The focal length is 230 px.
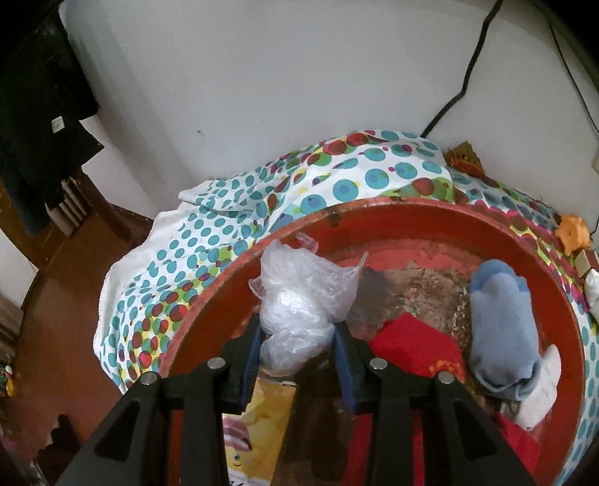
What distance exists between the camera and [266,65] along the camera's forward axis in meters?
0.254

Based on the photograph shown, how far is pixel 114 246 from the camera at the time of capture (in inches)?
42.22

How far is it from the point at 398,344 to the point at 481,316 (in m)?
0.079

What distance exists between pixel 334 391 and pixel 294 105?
369 mm

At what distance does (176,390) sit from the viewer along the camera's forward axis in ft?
0.206

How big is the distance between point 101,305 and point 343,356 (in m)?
0.485

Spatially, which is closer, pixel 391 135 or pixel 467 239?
pixel 467 239

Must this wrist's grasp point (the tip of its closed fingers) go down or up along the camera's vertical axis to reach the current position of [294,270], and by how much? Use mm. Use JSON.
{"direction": "up", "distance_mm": 29}

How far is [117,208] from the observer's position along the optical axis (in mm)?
1325

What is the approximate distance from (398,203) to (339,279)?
9.4cm

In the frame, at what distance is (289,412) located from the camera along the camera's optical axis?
0.322ft

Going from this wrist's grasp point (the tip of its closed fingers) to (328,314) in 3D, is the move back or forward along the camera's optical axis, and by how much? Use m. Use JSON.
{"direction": "back", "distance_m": 0.030}

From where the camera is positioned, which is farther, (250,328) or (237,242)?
(237,242)

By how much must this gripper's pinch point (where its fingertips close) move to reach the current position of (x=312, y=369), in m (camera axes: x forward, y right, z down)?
(0.005, 0.011, 0.037)

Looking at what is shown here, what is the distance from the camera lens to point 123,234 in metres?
0.734

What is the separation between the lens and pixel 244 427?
93 millimetres

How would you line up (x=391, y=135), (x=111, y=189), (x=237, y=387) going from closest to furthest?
(x=237, y=387) → (x=391, y=135) → (x=111, y=189)

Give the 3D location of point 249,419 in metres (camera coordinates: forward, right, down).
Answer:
(0.096, -0.024, 0.083)

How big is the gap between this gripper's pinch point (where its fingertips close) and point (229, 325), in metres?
0.051

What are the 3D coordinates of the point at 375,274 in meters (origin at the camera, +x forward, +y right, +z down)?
(0.169, 0.061, 0.013)

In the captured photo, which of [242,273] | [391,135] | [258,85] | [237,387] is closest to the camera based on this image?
[237,387]

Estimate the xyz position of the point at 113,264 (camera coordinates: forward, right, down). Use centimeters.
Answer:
(37.4, -38.4, 1.3)

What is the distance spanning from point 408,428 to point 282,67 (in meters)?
0.390

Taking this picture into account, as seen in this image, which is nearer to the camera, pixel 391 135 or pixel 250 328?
pixel 250 328

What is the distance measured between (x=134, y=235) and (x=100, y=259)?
1.888ft

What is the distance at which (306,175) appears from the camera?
24.1 centimetres

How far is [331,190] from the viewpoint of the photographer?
211mm
